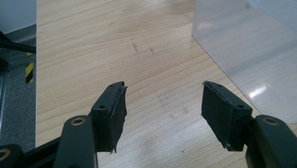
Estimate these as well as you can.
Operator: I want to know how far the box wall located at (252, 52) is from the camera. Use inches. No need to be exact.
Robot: 5 inches
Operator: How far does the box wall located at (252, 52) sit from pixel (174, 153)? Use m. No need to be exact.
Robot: 0.12 meters
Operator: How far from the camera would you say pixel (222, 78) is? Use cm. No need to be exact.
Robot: 18 centimeters
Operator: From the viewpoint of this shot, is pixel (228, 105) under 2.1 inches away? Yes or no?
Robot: no
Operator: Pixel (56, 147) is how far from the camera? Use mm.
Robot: 62 millimeters
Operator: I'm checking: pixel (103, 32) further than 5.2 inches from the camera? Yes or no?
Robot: yes
